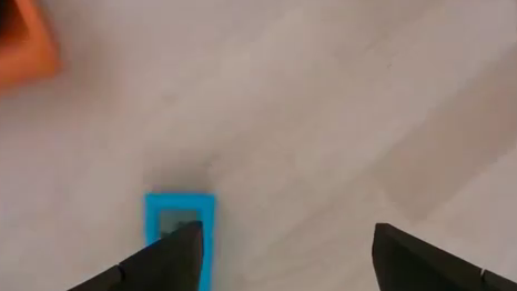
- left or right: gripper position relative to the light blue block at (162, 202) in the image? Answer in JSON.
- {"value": "right"}
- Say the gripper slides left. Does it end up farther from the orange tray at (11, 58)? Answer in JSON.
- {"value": false}
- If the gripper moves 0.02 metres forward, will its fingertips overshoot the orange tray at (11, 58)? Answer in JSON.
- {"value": false}
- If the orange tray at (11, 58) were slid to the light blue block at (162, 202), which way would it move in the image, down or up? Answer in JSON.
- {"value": "down"}
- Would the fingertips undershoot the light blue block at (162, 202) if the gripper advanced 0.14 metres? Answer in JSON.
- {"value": false}
